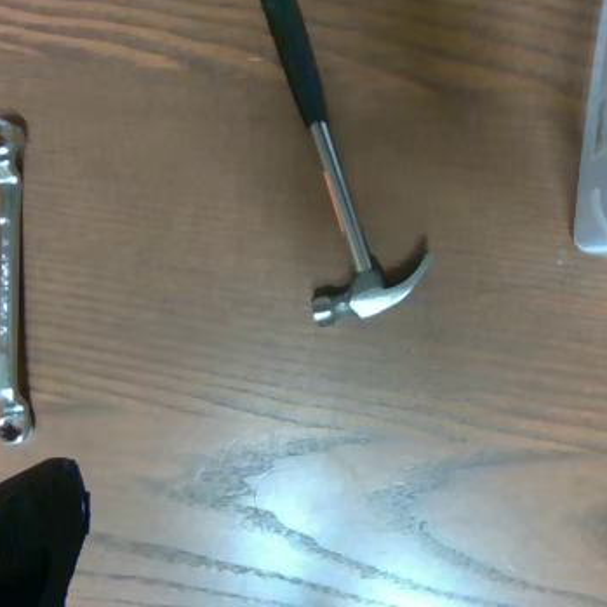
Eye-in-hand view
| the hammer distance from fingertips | 19.2 cm |
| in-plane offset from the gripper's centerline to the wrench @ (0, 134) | left: 18.8 cm, up: 1.8 cm |
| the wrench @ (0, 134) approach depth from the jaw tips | 22.8 cm |
